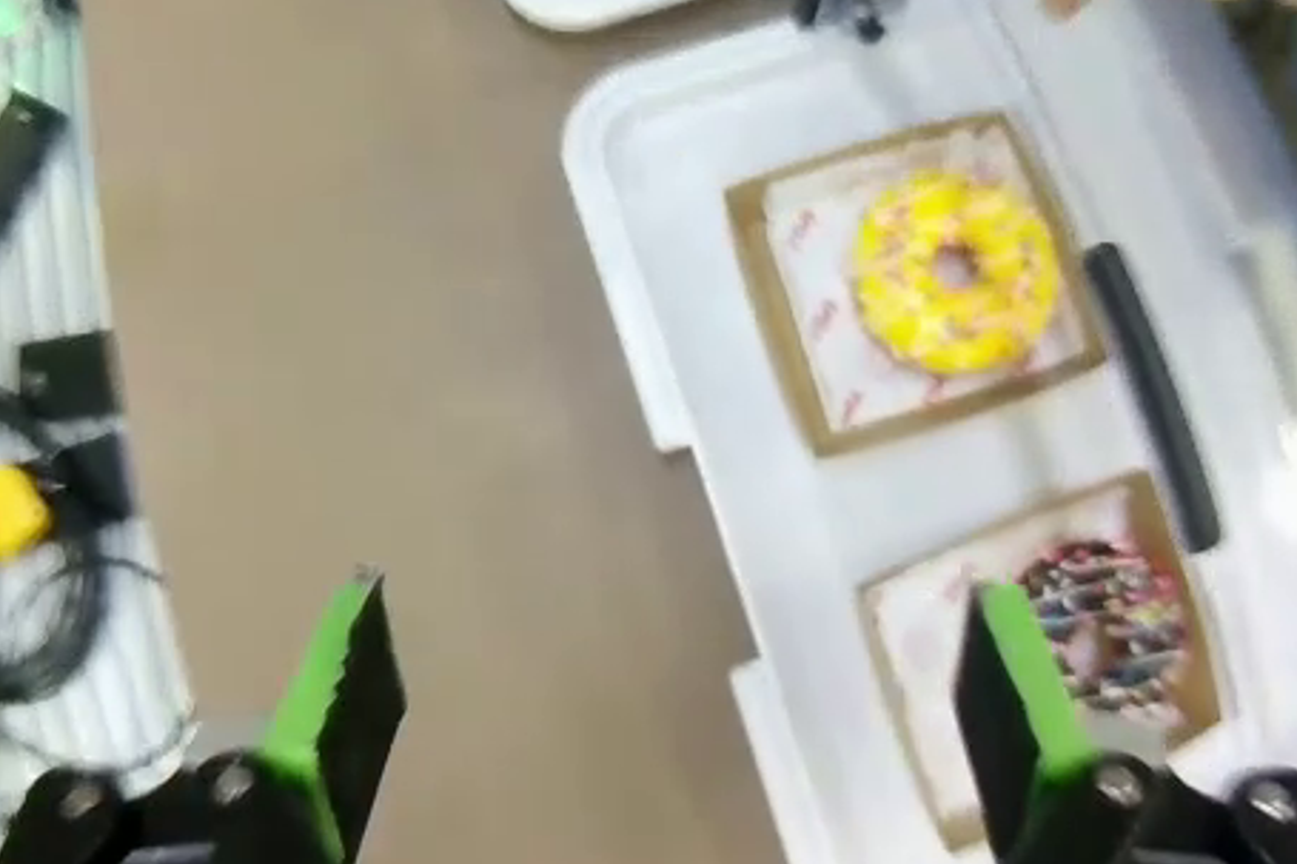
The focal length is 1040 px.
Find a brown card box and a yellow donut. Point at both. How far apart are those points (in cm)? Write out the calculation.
Brown card box: at (773, 309), depth ≈ 46.7 cm
Yellow donut: at (976, 317), depth ≈ 43.3 cm
Gap in the image plane ≈ 8.5 cm
Depth gap = 46.7 - 43.3 = 3.4 cm
Distance = sqrt(gap in the image plane^2 + depth gap^2) = sqrt(8.5^2 + 3.4^2) = 9.2 cm
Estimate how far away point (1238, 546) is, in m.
0.431
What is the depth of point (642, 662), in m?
0.445
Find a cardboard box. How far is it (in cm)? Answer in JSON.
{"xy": [1121, 503], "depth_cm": 42.7}
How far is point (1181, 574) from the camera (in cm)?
40.5
